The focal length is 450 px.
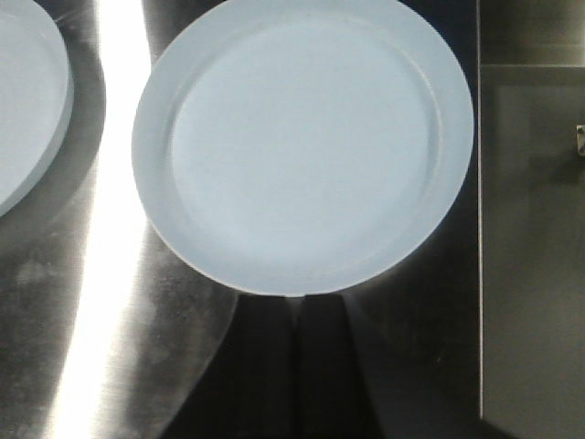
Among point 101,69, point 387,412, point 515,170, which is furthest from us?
point 515,170

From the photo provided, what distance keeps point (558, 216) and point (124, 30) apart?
0.96 m

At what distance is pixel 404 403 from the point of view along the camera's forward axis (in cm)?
7.0

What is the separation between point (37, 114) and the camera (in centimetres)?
30.3

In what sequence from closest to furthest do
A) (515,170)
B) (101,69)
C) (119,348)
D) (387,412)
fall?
(387,412)
(119,348)
(101,69)
(515,170)

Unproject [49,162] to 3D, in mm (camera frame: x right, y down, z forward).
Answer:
(-152, -26, 286)

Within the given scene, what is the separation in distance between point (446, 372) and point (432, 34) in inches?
7.32

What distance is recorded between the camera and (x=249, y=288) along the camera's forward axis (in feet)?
0.76

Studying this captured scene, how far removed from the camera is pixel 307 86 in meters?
0.28

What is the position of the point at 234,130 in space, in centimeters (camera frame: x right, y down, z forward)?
(-3.6, -4.5, 27.9)

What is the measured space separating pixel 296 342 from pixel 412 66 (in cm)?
22.0

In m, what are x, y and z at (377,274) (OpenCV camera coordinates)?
(0.047, 0.039, 0.245)

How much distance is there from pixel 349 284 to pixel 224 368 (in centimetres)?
15.7

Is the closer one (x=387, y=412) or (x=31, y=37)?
(x=387, y=412)

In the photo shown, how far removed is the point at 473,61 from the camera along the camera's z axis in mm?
275

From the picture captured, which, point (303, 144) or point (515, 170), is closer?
point (303, 144)

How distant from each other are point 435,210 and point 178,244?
0.14m

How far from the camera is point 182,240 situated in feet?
0.83

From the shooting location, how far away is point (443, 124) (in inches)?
9.97

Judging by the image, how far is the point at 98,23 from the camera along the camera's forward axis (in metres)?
0.32

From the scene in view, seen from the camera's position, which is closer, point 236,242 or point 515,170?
point 236,242

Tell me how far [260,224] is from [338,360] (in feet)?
0.58

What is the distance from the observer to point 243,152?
274mm
